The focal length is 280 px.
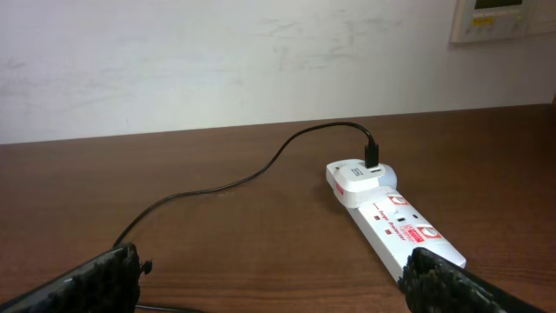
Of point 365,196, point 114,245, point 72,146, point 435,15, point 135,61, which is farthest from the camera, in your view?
point 72,146

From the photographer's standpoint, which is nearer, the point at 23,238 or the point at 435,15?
the point at 23,238

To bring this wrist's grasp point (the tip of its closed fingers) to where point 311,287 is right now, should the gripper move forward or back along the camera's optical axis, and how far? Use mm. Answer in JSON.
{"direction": "forward", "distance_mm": 176}

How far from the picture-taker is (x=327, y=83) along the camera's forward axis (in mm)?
579

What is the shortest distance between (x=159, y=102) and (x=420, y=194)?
0.526 m

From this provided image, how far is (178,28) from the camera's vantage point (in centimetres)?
53.4

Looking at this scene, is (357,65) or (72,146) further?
(72,146)

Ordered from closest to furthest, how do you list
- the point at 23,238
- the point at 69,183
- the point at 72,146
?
the point at 23,238 → the point at 69,183 → the point at 72,146

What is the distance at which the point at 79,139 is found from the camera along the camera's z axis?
25.47 inches

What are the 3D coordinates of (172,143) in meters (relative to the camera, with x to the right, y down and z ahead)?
(-0.213, -0.026, 0.583)

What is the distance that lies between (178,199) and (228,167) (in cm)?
10.2

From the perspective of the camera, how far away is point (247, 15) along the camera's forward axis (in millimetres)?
521

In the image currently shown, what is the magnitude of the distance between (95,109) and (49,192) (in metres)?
0.224

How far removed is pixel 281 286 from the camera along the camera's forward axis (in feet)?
0.902

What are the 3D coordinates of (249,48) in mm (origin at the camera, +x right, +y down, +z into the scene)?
(-50, -210, 549)

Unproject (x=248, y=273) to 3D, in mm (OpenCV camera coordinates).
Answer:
(-28, 122, 291)

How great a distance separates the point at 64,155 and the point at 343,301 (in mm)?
610

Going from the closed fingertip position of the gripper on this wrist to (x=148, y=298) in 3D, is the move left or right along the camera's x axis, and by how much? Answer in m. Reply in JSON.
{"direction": "left", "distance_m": 0.124}

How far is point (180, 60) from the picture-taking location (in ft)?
1.845

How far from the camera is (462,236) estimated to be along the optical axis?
0.307 metres

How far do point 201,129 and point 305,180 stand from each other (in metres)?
0.305

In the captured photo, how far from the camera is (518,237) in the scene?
0.981ft

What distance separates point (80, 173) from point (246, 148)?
304 mm

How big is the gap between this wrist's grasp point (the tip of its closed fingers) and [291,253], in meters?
0.226

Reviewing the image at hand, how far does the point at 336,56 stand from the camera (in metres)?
0.554

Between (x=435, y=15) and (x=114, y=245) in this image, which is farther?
(x=435, y=15)

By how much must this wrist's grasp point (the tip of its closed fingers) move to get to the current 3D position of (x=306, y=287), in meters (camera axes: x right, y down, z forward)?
(0.030, 0.092, 0.177)
